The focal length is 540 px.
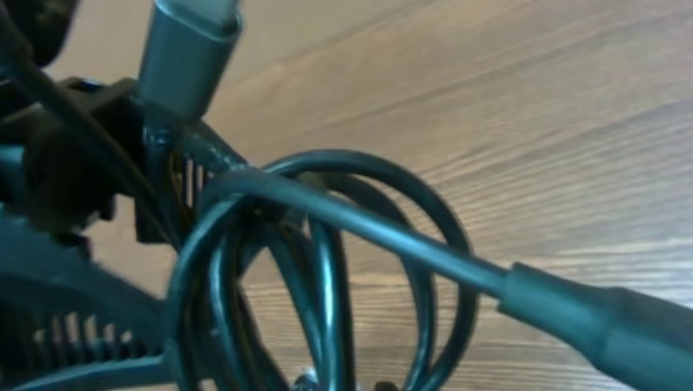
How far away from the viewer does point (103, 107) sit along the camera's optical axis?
0.19 metres

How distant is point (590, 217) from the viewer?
1.370 ft

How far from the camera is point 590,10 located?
0.52 meters

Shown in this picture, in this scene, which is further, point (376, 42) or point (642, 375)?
point (376, 42)

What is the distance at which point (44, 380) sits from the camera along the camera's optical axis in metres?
0.15

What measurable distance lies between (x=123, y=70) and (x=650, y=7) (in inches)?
31.94

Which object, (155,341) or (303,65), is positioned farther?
(303,65)

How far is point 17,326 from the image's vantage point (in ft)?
0.48

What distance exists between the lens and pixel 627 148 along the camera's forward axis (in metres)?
0.43

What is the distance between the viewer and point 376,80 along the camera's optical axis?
2.217 feet

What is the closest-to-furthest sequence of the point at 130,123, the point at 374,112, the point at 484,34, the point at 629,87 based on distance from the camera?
the point at 130,123 < the point at 629,87 < the point at 484,34 < the point at 374,112

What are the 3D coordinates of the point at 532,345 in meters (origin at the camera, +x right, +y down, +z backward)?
(0.139, 0.112, -0.395)

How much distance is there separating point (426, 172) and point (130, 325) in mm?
434

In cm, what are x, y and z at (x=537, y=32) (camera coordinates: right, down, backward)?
(19.7, -16.7, -55.1)

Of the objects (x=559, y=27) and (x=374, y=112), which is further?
(x=374, y=112)

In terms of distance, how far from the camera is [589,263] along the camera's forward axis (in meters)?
0.40

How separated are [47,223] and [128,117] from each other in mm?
47

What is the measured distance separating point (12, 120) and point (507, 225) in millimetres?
381

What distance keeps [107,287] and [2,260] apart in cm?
2.4

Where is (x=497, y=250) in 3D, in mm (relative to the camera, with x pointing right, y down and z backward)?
(129, 47, -453)

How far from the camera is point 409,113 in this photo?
0.61 metres

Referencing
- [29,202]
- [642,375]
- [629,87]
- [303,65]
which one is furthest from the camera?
[303,65]

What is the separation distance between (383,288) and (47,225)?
0.36 meters
